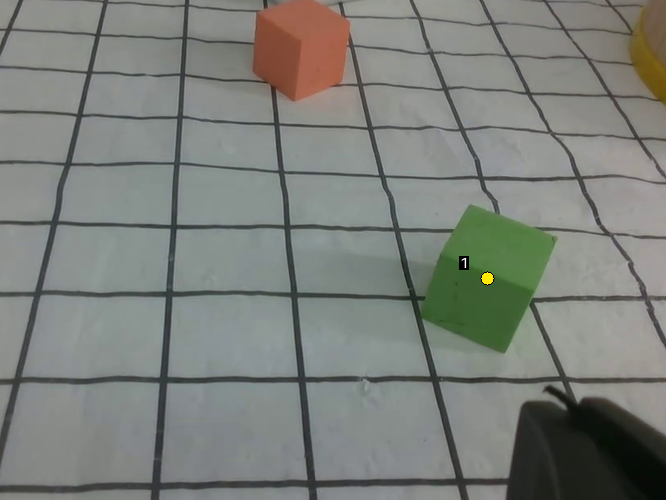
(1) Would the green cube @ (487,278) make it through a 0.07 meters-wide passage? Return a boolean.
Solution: true
